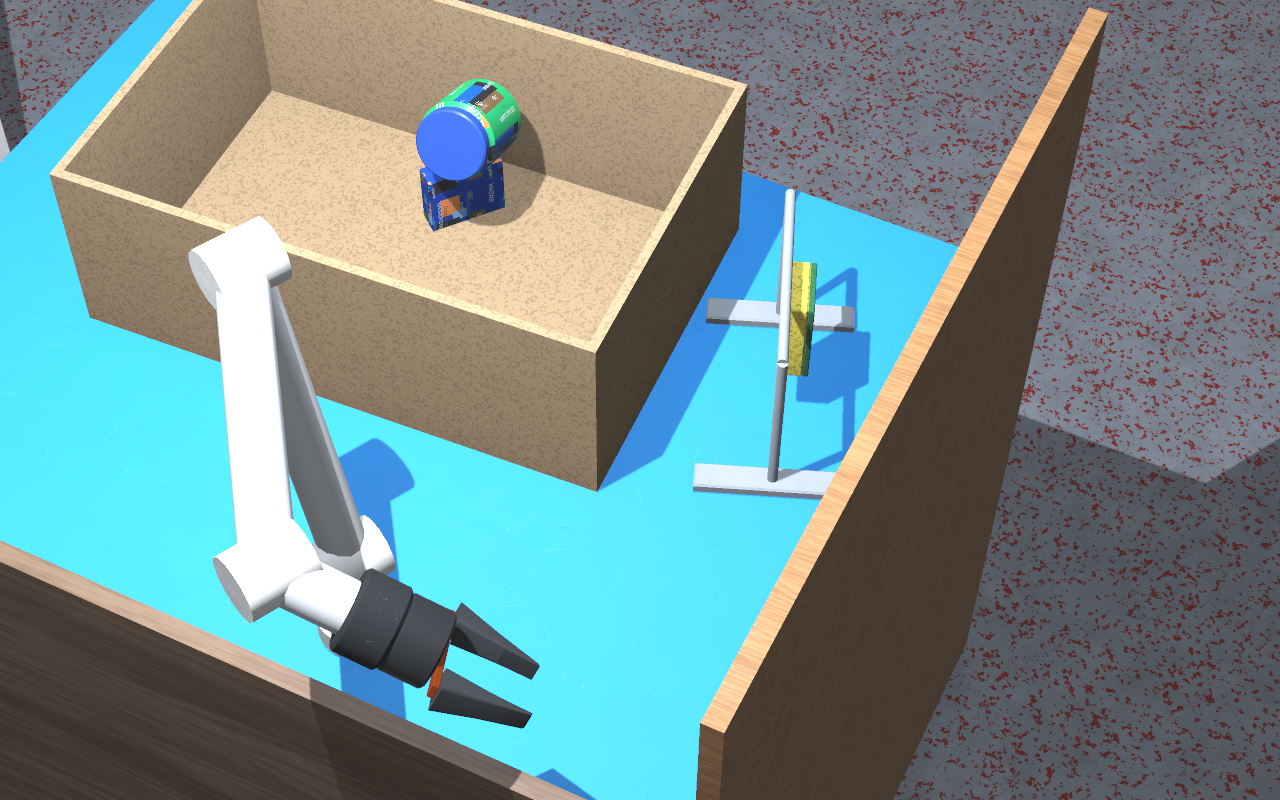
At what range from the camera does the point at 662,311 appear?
2.278 meters

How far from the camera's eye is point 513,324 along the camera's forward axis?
6.914 ft

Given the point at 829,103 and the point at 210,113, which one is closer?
the point at 210,113

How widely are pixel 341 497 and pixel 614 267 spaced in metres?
0.555

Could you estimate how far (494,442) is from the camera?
2.265m

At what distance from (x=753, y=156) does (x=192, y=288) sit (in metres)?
1.530

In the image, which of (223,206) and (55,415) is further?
(223,206)

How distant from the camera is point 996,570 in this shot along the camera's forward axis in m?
3.120

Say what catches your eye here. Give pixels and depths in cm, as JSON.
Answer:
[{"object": "sponge", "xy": [801, 317], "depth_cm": 219.9}, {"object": "box", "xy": [461, 196], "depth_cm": 245.8}]

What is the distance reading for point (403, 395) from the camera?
2268mm

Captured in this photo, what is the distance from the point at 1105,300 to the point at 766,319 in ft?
3.961

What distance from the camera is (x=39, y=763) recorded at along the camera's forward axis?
7.789 feet

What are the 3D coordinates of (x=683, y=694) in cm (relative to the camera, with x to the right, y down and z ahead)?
(4.1, 28.0, 210.7)

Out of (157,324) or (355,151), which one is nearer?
(157,324)

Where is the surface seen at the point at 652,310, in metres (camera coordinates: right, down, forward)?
(0.013, -0.091, 2.238)

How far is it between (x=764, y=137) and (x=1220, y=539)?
3.353 ft

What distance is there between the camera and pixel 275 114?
259.6 centimetres

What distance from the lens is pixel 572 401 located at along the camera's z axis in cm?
215.8
